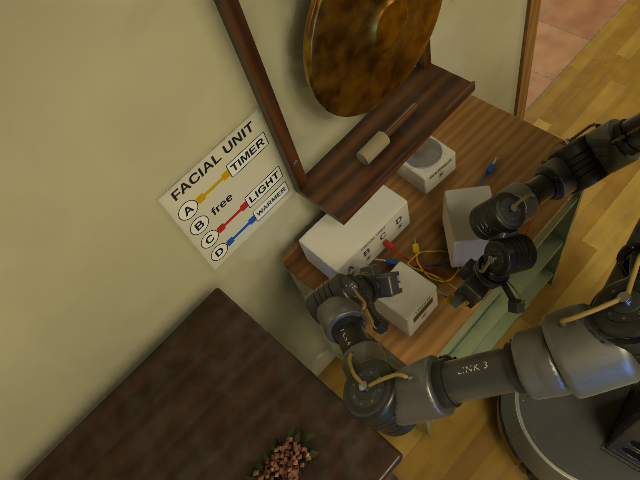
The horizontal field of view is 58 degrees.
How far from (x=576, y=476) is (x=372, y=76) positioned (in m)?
1.27

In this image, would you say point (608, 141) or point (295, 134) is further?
point (295, 134)

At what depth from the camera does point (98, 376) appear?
4.091 feet

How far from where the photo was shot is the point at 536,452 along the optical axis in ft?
5.48

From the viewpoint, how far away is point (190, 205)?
1.16m

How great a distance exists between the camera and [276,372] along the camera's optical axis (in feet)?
3.99

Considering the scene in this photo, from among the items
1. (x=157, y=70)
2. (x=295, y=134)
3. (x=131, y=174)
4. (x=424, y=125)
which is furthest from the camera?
(x=424, y=125)

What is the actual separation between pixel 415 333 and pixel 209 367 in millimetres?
490

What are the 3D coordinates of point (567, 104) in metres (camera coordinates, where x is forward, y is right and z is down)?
(2.563, 1.110, -0.608)

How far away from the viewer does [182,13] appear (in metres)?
0.91

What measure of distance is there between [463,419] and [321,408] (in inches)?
39.93

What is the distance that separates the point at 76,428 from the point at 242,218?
58.5 cm

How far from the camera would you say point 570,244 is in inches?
87.91

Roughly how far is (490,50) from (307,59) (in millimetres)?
996

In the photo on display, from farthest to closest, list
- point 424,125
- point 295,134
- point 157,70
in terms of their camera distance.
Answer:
point 424,125 → point 295,134 → point 157,70

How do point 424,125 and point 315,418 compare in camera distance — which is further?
point 424,125

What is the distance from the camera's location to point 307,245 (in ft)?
4.68

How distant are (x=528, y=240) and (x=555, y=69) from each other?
1.93 m

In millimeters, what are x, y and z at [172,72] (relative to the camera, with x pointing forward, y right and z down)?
(957, -247, -281)

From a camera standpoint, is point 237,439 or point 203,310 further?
point 203,310

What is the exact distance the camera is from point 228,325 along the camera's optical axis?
129.5 cm

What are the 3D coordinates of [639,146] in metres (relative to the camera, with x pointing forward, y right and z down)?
(1.055, 0.590, -0.173)

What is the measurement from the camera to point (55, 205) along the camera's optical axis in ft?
3.06
